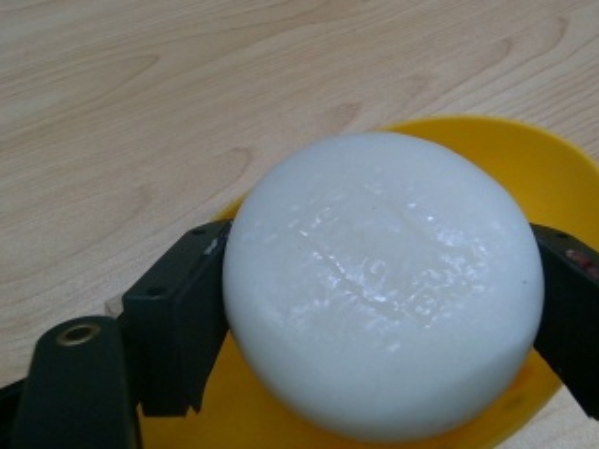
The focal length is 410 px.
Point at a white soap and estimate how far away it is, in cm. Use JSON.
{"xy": [384, 272], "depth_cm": 7.2}
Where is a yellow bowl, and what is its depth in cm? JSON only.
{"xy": [555, 182], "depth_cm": 11.2}
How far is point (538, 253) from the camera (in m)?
0.080
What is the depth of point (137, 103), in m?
0.170
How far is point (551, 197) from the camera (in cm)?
11.4
